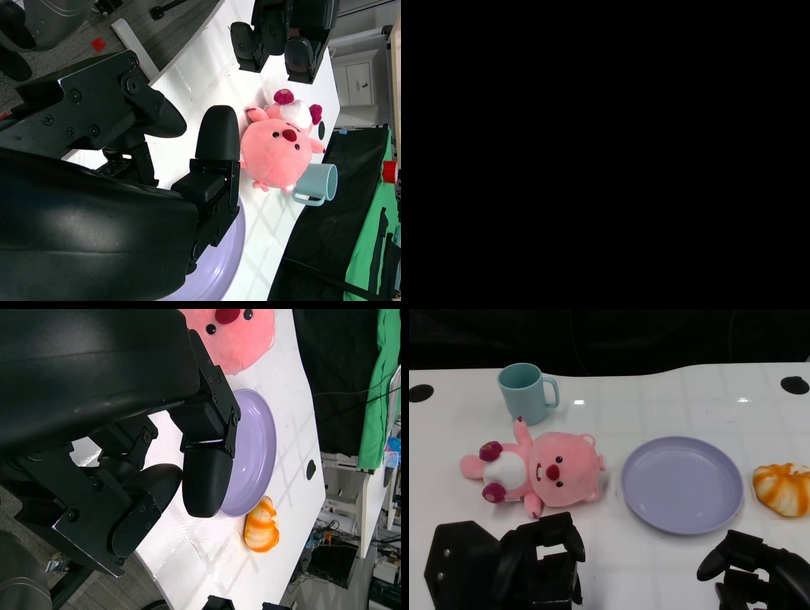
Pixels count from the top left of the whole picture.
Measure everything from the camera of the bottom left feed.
Prompt: Which one is closer to the lens, pixel (264, 498) or pixel (204, 461), in this image?
Response: Pixel (204, 461)

Prompt: Find the distance between the plate near (254, 456) and the camera.
Response: About 45.5 cm

Prompt: Give me the depth of pixel (294, 389).
Response: About 55.5 cm

